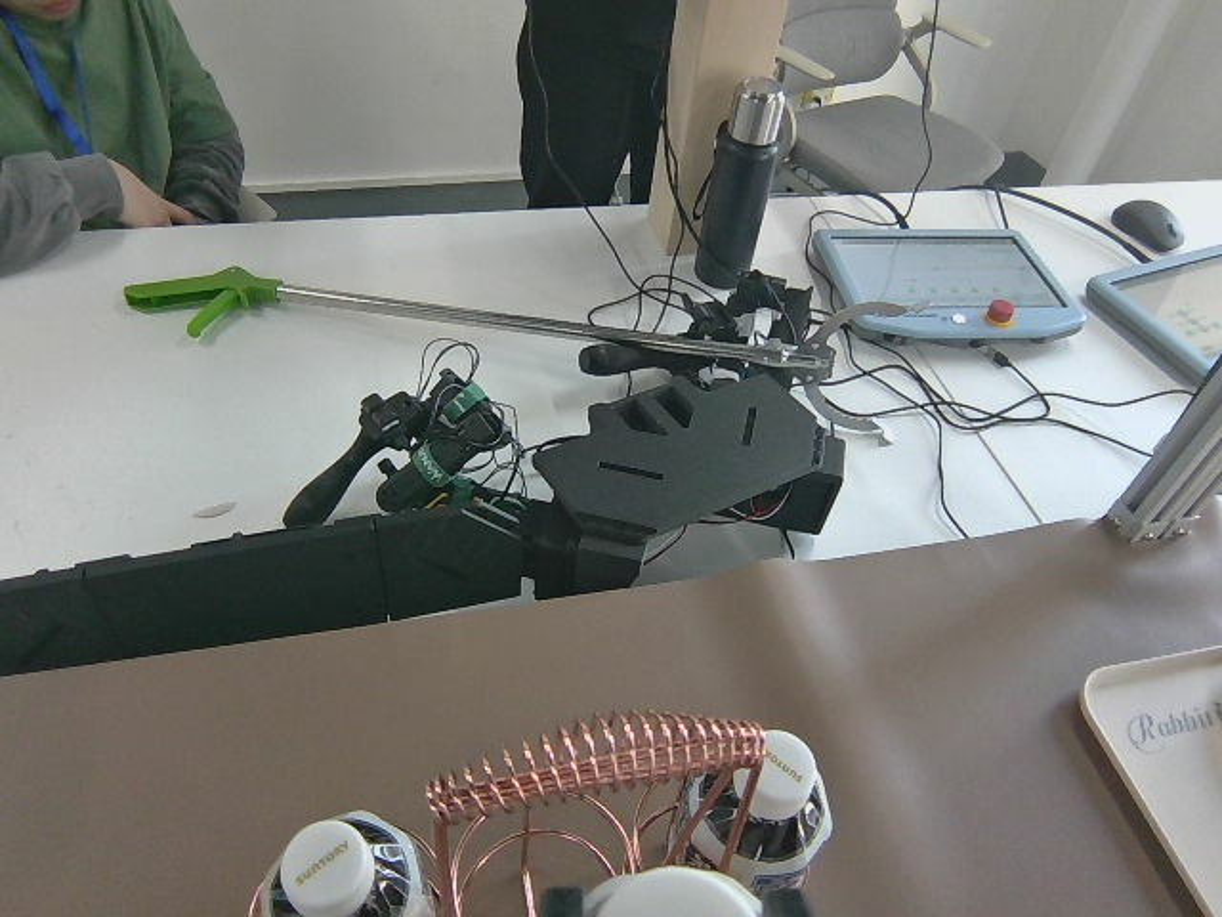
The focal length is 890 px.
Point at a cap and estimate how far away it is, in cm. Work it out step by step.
Location: (329, 858)
Edges: (281, 868), (373, 868)
Size in the image = 373 - 281 = 92 px
Actual size: about 3.1 cm
Distance from the camera = focal length * actual size / size in the image = 890 * 3.1 / 92 = 30.0 cm
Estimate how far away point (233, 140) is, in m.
1.358
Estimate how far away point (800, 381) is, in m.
0.949
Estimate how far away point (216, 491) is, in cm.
81.3
